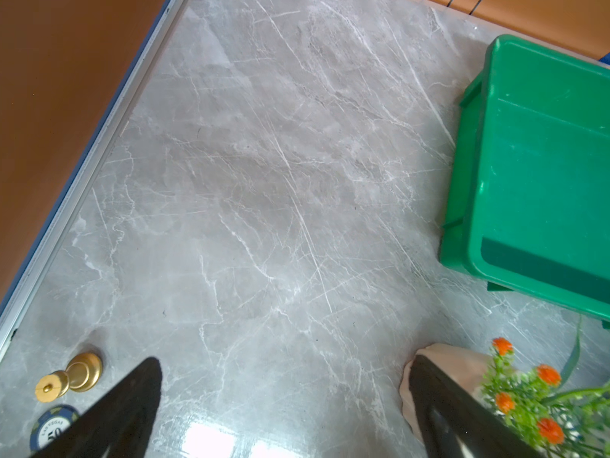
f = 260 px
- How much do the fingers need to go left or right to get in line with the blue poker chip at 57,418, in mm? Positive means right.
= -195
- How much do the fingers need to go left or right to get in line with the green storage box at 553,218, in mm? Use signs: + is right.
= 304
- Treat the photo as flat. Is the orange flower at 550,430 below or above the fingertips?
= below
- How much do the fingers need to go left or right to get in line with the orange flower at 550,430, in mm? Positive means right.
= 116
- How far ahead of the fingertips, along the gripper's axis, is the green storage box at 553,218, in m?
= 0.203
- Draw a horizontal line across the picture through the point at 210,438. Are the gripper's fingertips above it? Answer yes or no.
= yes
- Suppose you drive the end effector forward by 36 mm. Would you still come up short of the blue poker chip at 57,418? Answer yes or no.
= yes
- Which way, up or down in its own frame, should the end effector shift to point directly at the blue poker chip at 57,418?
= down
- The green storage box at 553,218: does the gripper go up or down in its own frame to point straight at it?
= down
